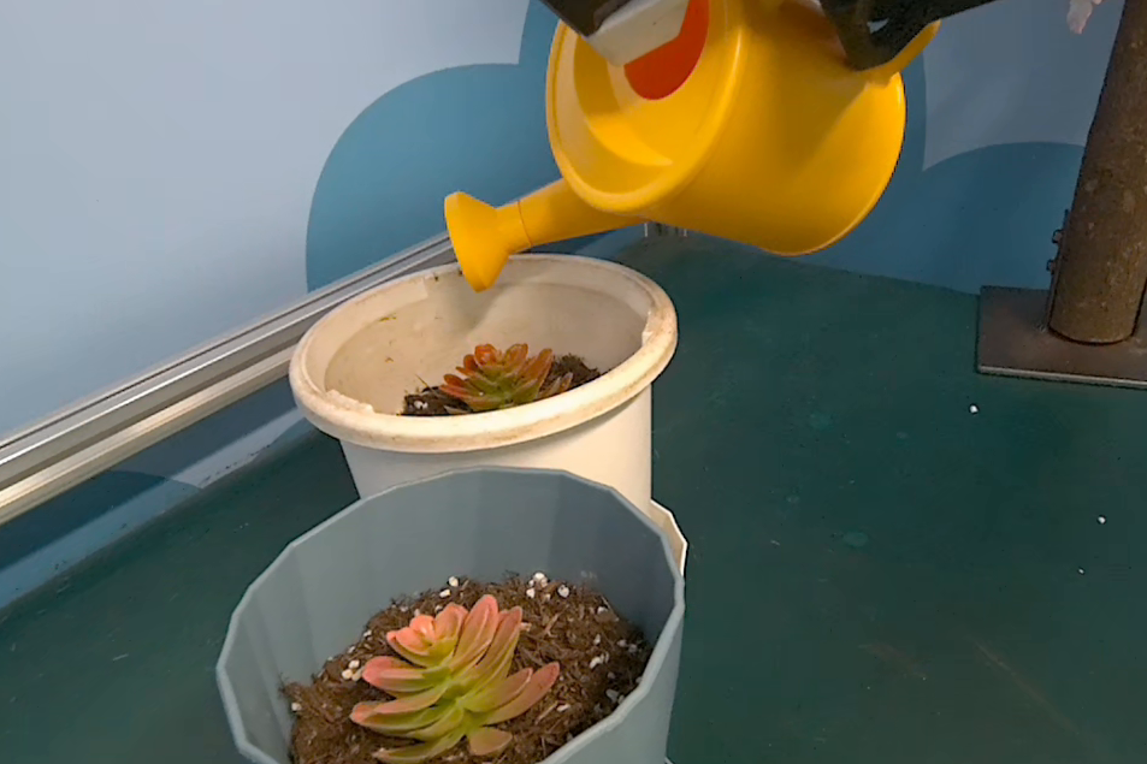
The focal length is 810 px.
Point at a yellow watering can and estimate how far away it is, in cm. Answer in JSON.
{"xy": [735, 136], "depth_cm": 27.0}
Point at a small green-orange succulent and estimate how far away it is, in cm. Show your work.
Pixel: (447, 677)
Endpoints: (409, 624), (495, 753)
Size in the image = √((495 - 409)² + (753 - 624)²) = 155 px
Actual size ≈ 4.6 cm
Depth = focal length × actual size / size in the image = 810 × 4.6 / 155 = 24.0 cm
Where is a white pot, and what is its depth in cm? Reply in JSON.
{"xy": [390, 342], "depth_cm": 39.1}
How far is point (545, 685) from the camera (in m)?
0.254
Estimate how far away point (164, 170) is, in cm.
46.7
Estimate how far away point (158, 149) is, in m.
0.462
